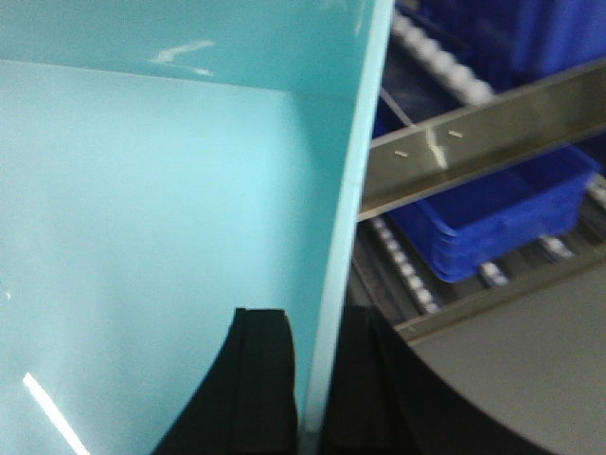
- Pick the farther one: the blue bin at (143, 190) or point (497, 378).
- Point (497, 378).
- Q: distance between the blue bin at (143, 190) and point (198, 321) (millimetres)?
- Approximately 65 mm.
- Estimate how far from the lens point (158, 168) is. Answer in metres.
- Approximately 0.213 m.
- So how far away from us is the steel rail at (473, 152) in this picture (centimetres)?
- Approximately 45.0 cm.
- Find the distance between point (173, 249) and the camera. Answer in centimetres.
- Approximately 20.1 cm.
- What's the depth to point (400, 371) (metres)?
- Approximately 0.082 m.
